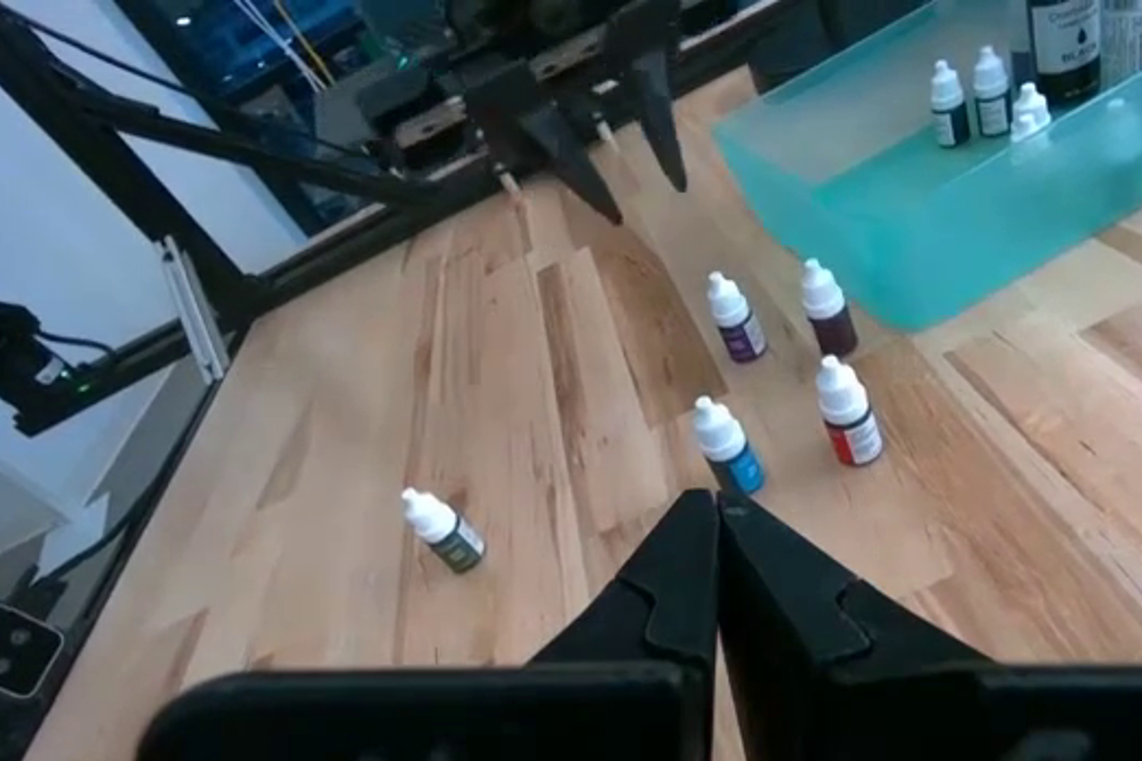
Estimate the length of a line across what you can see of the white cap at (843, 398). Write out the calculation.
Physical size ≈ 2.4 cm
Opposite edges: (836, 359), (848, 424)
Size in pixels = √((848 - 836)² + (424 - 359)²) = 66 px
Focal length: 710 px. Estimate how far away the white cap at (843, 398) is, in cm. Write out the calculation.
Depth = focal length · physical size / size in pixels = 710 · 2.4 / 66 = 25.8 cm
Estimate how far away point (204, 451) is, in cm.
54.9
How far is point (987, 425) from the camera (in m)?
0.270
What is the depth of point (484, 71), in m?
0.292
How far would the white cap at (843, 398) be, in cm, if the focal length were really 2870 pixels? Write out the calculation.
Depth = focal length · physical size / size in pixels = 2870 · 2.4 / 66 = 104.4 cm
